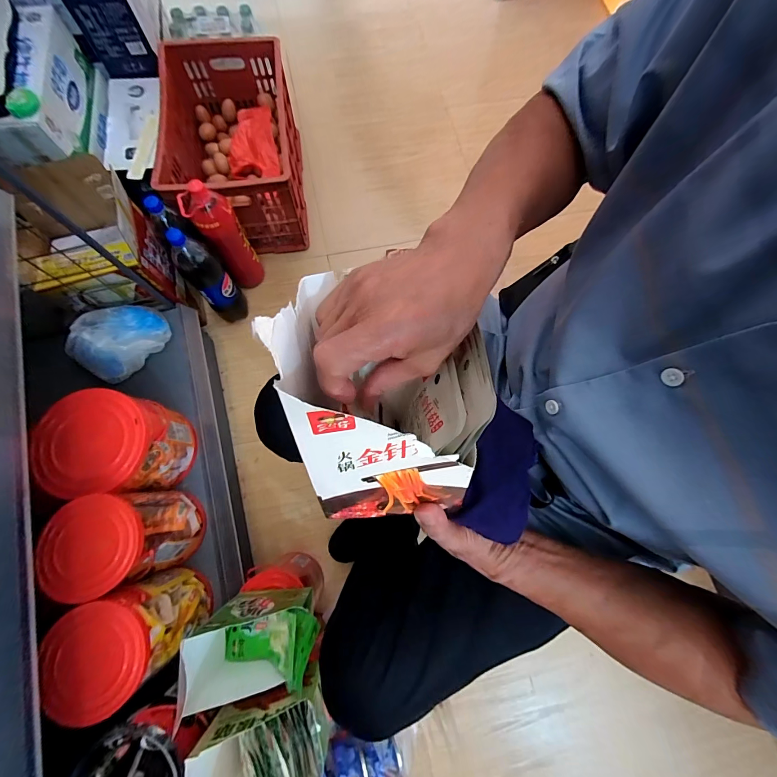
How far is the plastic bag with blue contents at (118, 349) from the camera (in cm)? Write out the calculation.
Opposite edges: (65, 341), (170, 340)
Physical span ≈ 21.2 cm
Span in pixels = √((170 − 65)² + (341 − 340)²) = 105 px
Focal length ≈ 340 px
Depth = focal length × physical span ÷ span in pixels = 340 × 21.2 ÷ 105 = 68.6 cm
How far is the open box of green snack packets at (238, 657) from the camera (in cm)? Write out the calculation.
Opposite edges: (178, 668), (319, 626)
Physical span ≈ 21.4 cm
Span in pixels = √((319 − 178)² + (668 − 626)²) = 147 px
Depth = focal length × physical span ÷ span in pixels = 340 × 21.4 ÷ 147 = 49.5 cm
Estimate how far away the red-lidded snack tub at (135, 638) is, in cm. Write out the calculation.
Opposite edges: (45, 717), (196, 571)
Physical span ≈ 30.8 cm
Span in pixels = √((196 − 45)² + (717 − 571)²) = 210 px
Depth = focal length × physical span ÷ span in pixels = 340 × 30.8 ÷ 210 = 49.9 cm
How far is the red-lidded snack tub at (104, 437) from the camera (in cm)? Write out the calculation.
Opposite edges: (29, 454), (196, 433)
Physical span ≈ 28.4 cm
Span in pixels = √((196 − 29)² + (454 − 433)²) = 168 px
Depth = focal length × physical span ÷ span in pixels = 340 × 28.4 ÷ 168 = 57.5 cm
